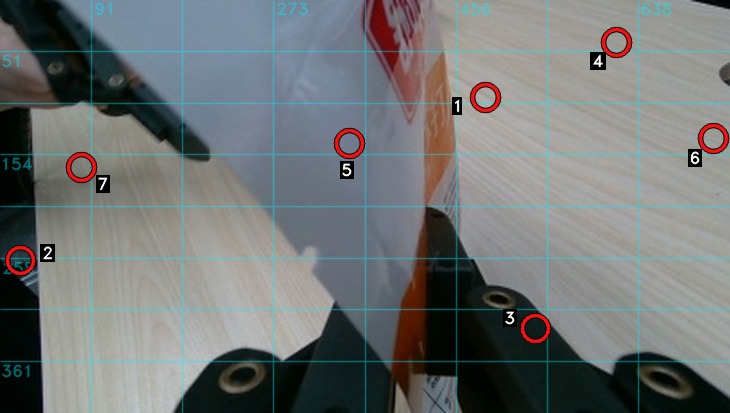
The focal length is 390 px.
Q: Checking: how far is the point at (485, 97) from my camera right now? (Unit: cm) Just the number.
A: 32.2
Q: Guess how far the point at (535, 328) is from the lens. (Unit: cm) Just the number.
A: 6.2
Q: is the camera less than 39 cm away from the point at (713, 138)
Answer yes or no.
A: Yes.
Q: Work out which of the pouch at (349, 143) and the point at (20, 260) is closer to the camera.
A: pouch at (349, 143)
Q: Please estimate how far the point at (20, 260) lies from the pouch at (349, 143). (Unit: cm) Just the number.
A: 161.0
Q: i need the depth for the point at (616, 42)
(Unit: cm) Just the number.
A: 33.9
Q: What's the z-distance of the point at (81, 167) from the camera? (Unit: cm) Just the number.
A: 37.4
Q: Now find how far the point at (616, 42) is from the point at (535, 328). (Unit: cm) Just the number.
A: 37.8
